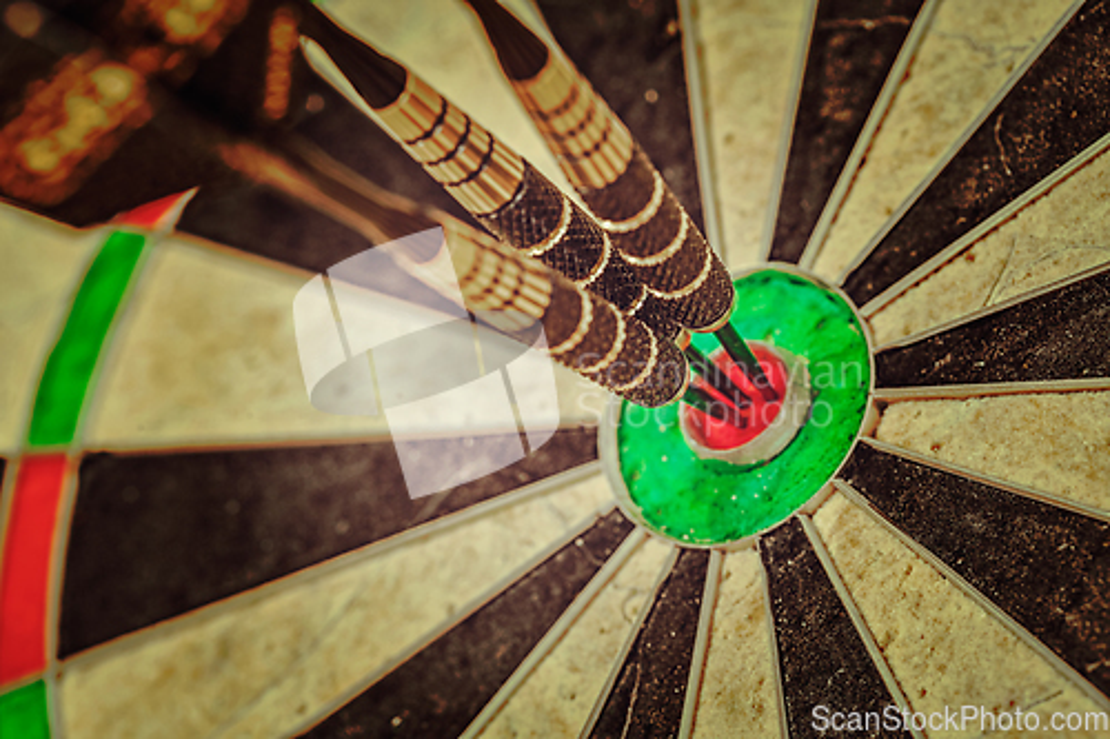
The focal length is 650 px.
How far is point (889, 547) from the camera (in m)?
0.061
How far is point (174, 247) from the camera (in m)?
0.081
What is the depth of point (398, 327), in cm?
8.6
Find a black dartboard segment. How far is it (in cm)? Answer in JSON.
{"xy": [245, 524], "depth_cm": 8.0}
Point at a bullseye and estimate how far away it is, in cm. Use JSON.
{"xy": [735, 416], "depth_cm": 7.4}
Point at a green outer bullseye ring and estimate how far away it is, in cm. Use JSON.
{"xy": [778, 480], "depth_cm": 6.9}
